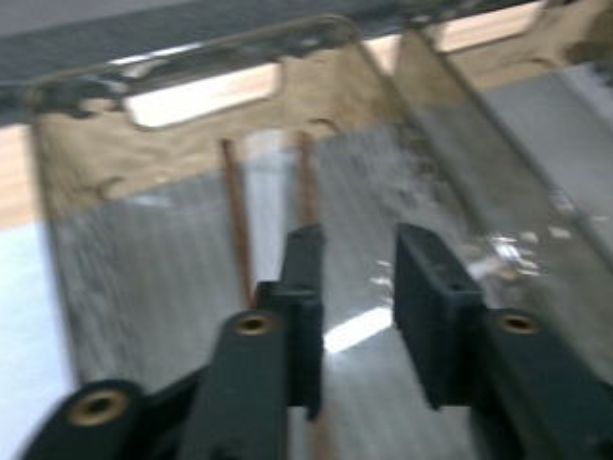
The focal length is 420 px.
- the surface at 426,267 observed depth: 8.4 cm.
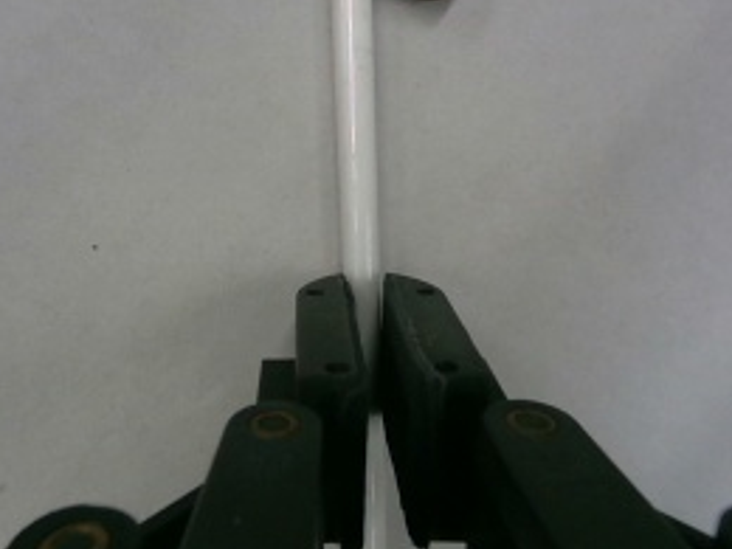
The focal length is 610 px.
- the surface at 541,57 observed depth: 11.8 cm.
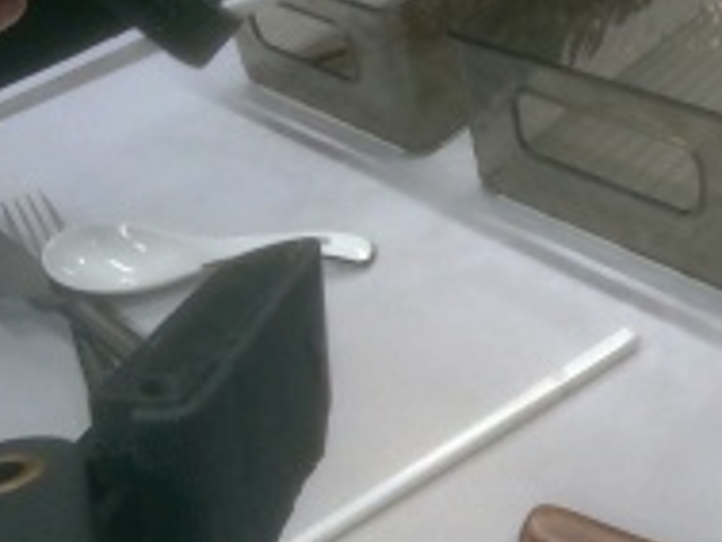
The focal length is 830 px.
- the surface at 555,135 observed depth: 34.1 cm.
